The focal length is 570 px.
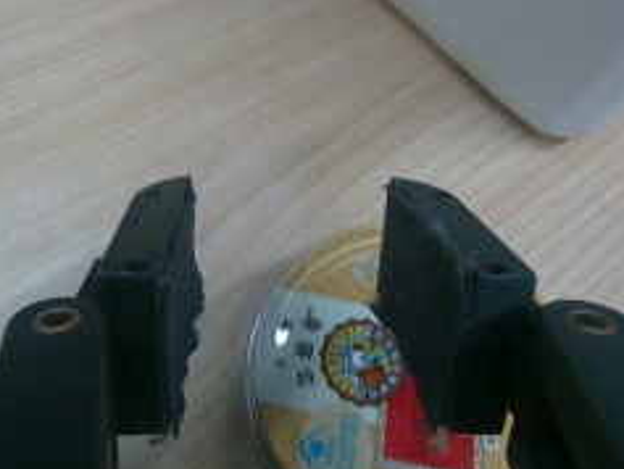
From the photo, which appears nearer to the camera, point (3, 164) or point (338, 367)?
point (338, 367)

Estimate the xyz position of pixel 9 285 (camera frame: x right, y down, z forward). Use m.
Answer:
(-0.078, 0.013, 0.140)

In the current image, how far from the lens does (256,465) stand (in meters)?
0.13

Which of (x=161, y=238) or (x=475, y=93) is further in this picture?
(x=475, y=93)

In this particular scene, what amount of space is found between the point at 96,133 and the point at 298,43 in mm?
74

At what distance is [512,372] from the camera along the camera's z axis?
3.18 inches

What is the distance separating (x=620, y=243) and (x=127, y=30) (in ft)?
0.54

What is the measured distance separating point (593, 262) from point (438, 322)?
108 mm

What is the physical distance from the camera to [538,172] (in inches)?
7.26

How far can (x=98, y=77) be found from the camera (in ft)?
0.56

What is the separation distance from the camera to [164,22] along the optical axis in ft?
0.61

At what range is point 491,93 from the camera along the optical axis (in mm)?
194

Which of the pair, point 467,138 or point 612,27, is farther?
point 467,138

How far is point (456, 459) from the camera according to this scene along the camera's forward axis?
118 millimetres

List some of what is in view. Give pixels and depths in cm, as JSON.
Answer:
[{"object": "round tin", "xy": [383, 401], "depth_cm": 12.0}]

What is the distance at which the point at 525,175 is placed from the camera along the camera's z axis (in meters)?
0.18

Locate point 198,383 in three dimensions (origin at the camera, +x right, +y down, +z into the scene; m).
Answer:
(-0.028, 0.036, 0.139)

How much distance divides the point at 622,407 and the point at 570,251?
4.72 inches
